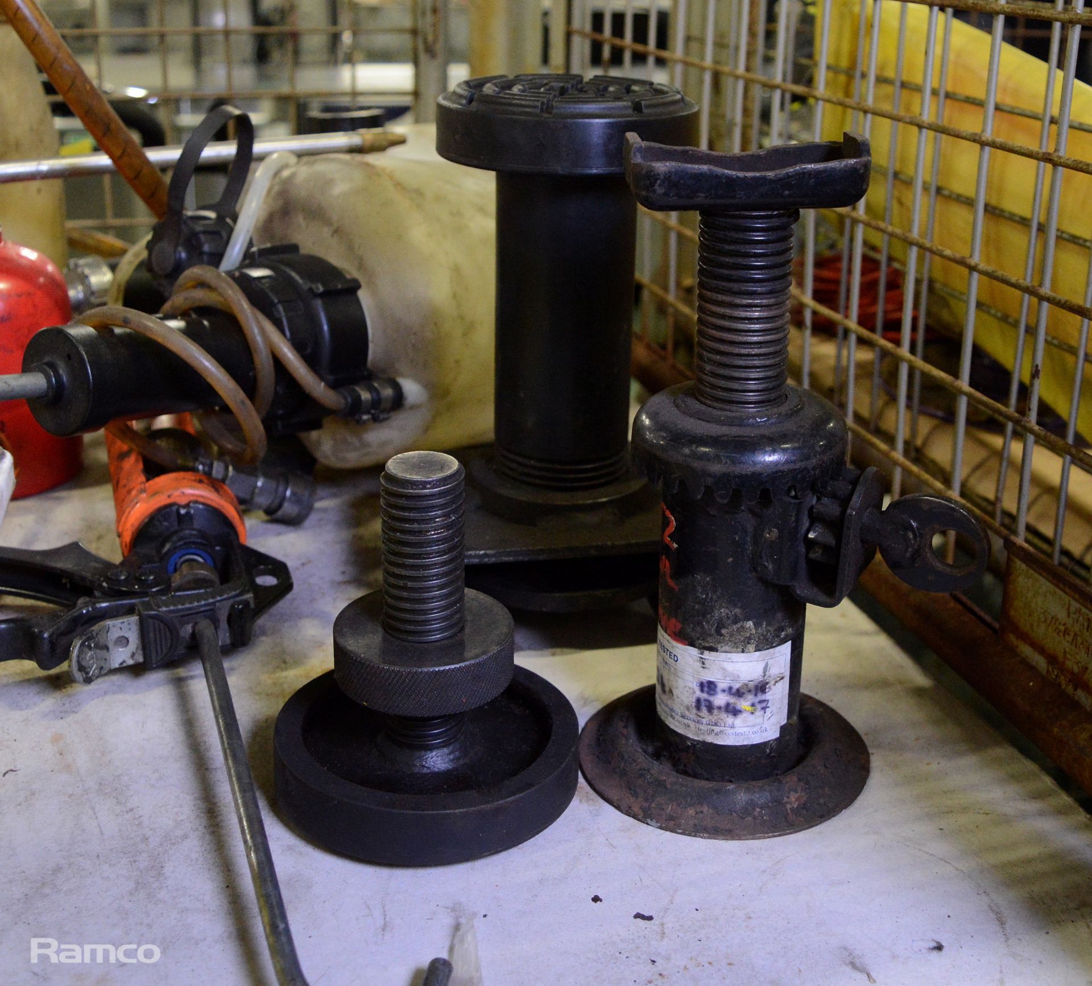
1. Measured from the camera, is the jack base plate at column 428, row 783 farther than the white plastic container at column 402, row 285?
nope
2. From where this photo was taken, how far away is the cylindrical black stand at column 559, row 338?
33.5 inches
3. So is the rusty metal plate at column 718, row 803 further from the camera than 10 inches, would you say?
yep
